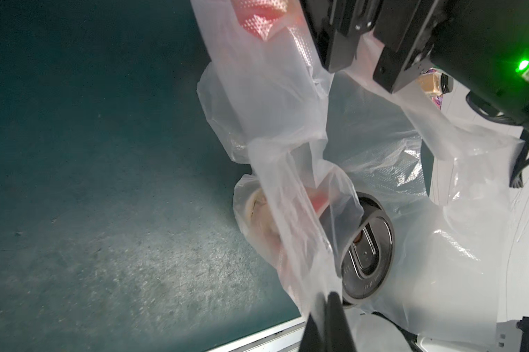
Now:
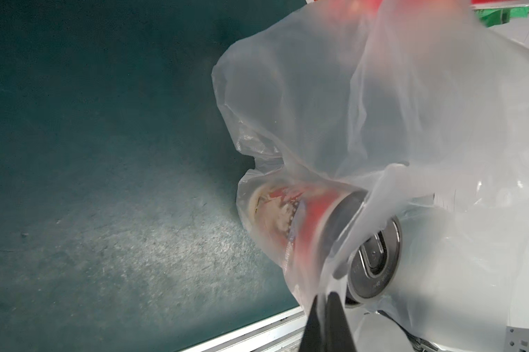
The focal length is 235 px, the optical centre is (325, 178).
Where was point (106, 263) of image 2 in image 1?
[98, 265]
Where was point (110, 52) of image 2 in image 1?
[116, 59]
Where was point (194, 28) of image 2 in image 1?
[196, 40]
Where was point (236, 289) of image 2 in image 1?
[231, 298]
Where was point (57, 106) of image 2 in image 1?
[62, 107]
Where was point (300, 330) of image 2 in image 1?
[296, 345]
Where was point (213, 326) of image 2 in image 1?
[205, 337]
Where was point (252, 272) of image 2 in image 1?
[247, 280]
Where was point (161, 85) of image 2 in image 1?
[163, 91]
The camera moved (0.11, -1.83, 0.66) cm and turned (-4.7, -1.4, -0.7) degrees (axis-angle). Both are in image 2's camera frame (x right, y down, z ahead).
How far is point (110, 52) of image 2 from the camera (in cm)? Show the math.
Match in image 1: (116, 59)
Lens distortion: small, but non-square pixels can throw off triangulation
Depth ≈ 18.9 cm
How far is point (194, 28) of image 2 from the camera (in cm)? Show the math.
Match in image 1: (196, 40)
Lens distortion: small, but non-square pixels can throw off triangulation
Depth ≈ 22.6 cm
